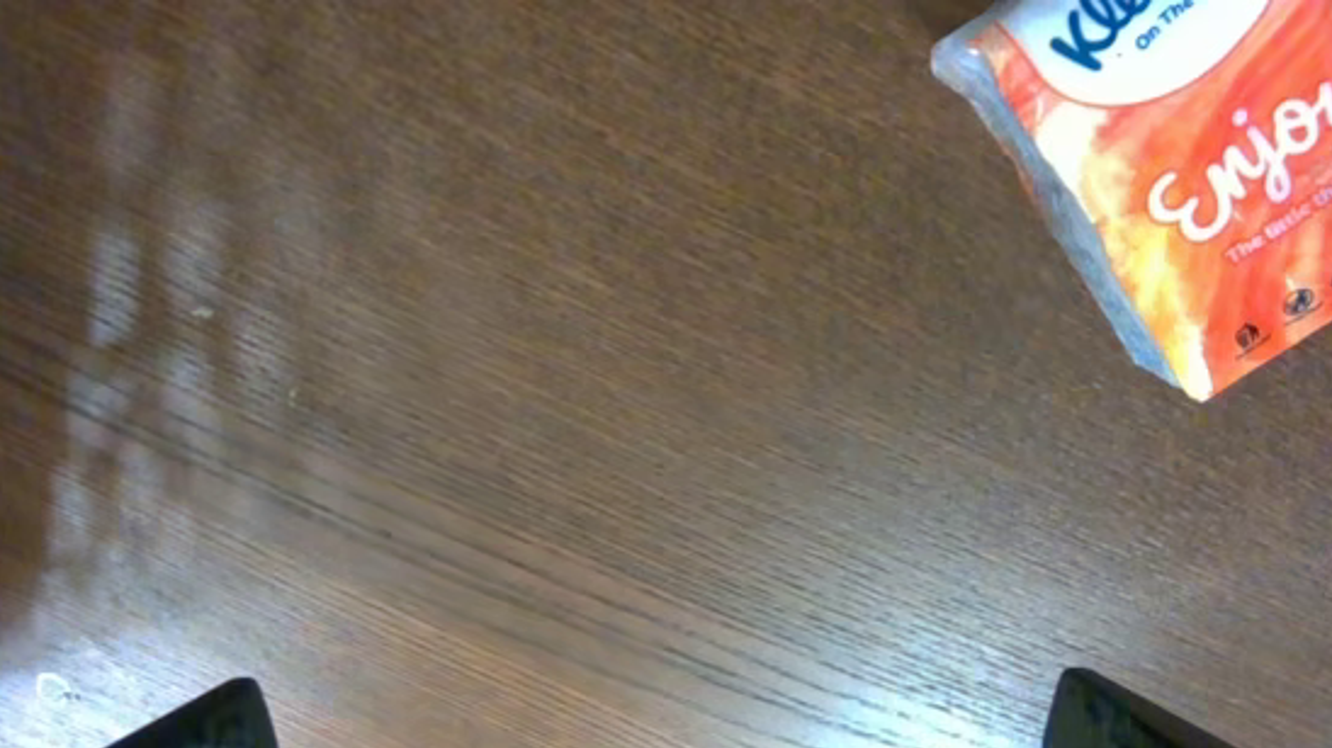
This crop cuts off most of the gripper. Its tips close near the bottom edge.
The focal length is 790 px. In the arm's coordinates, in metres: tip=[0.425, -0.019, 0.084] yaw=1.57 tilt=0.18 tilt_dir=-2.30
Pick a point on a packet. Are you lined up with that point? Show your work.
Packet: at (1216, 132)
Going straight down, the gripper lands at: (716, 456)
Offset right in the image ≈ 0.076 m
Offset up in the image ≈ 0.068 m
Image right, in the arm's axes = (cos(yaw), sin(yaw)) = (cos(1.57), sin(1.57)) = (0.001, 1.000)
Image up, in the arm's axes = (-sin(yaw), cos(yaw)) = (-1.000, 0.001)
Move = offset right * image right + offset up * image up = 0.076 * (0.001, 1.000) + 0.068 * (-1.000, 0.001) = (-0.068, 0.076) m
Target = tip + move = (0.425, -0.019) + (-0.068, 0.076) = (0.357, 0.057) m
Distance to move = sqrt((-0.068)^2 + 0.076^2) = 0.102 m
Lined up (within 0.02 m)? 0.102 >= 0.02, so no
